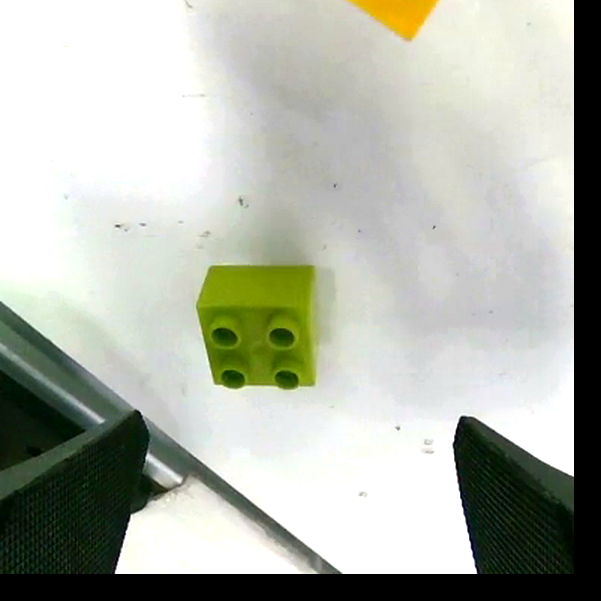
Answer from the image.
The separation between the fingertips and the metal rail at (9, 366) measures 11.5 centimeters.
